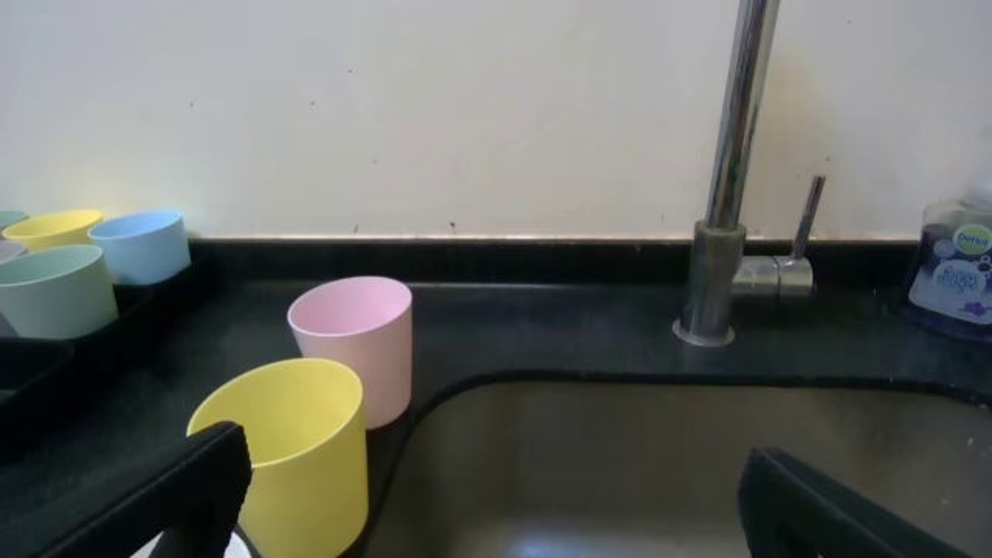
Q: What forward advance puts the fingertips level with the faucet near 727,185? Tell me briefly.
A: 25.9 cm from the fingertips.
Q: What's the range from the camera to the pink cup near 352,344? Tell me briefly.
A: Somewhere near 26.7 cm.
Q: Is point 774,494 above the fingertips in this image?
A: No.
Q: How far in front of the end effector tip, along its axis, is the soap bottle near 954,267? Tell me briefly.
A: Roughly 24.8 cm.
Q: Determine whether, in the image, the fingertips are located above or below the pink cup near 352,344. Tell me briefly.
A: The fingertips appear below the pink cup near 352,344 in the image.
